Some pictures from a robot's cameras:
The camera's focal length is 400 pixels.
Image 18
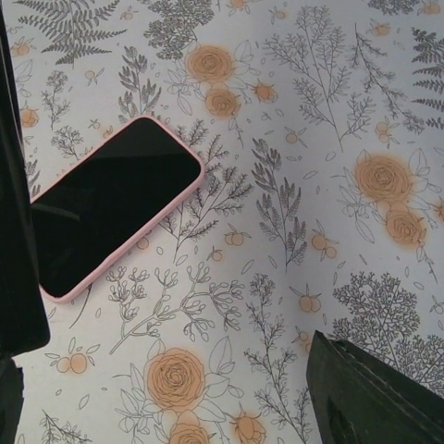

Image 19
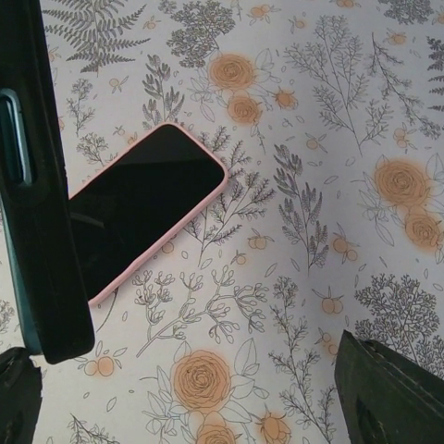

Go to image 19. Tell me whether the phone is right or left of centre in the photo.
Left.
